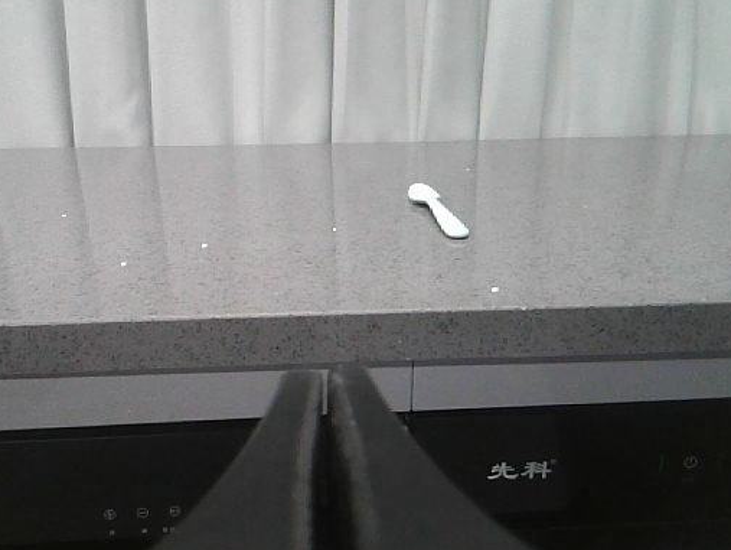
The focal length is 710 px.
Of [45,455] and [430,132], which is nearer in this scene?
[45,455]

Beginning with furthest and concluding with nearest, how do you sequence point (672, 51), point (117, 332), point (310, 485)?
point (672, 51)
point (117, 332)
point (310, 485)

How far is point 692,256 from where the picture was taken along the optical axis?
2.035 feet

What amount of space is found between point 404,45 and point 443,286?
63.2cm

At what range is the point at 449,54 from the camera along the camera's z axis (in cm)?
107.4

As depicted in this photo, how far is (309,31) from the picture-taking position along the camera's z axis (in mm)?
1047

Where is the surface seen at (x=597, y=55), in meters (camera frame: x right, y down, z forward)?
(0.352, -0.335, 1.114)

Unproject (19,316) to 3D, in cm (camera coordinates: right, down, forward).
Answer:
(-24.1, 2.9, 49.4)

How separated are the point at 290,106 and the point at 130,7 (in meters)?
0.269

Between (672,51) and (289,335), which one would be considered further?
(672,51)

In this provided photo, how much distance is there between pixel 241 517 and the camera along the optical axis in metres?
0.076

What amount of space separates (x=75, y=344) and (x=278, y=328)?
141 millimetres

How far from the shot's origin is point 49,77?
1.029m

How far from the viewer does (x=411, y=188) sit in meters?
0.790

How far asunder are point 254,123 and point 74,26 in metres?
0.291

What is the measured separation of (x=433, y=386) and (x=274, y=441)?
460mm

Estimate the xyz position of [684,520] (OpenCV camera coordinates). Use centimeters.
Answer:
(25.7, 19.8, 62.0)

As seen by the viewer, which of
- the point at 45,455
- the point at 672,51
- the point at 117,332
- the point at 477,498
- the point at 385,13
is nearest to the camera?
the point at 117,332

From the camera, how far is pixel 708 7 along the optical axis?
1.114 m

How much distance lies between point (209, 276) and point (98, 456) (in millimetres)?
157

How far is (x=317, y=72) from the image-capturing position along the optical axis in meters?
1.071

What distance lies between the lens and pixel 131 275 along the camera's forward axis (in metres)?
0.570

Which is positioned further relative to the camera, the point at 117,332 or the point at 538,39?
the point at 538,39
